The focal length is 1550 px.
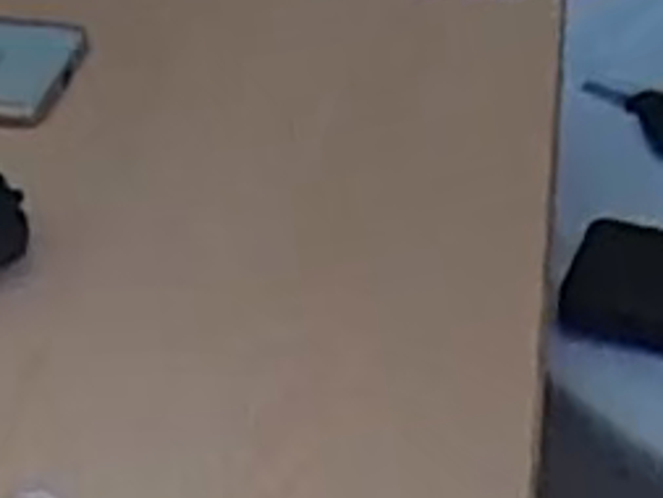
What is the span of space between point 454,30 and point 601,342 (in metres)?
0.199

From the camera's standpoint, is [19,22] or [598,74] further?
[598,74]

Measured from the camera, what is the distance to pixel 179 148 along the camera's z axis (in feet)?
2.655

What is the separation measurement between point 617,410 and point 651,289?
0.087 metres

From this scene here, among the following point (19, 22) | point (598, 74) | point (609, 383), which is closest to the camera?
point (609, 383)

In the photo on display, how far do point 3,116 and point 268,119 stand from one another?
0.145 m

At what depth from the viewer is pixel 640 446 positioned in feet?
2.238

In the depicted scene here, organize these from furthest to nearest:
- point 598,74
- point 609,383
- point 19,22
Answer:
point 598,74
point 19,22
point 609,383

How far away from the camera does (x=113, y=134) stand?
789 mm

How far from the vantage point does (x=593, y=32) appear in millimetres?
985

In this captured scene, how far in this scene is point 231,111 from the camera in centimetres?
81.2

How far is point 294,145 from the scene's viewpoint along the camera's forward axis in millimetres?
835

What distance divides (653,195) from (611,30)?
0.146m

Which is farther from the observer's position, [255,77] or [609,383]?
[255,77]

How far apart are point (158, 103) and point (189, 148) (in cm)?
3.3

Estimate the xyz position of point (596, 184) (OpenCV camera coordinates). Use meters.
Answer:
(0.152, -0.037, 0.891)

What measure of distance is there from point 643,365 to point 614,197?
0.499ft

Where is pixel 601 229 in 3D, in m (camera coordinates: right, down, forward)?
(0.139, -0.010, 0.799)

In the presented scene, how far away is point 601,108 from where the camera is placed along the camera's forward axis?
95.4 cm

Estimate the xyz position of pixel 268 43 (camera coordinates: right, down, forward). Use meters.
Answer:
(-0.033, -0.106, 0.805)

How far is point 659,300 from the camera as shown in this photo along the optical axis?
758 millimetres

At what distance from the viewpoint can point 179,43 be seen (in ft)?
2.586

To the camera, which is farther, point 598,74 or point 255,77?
point 598,74
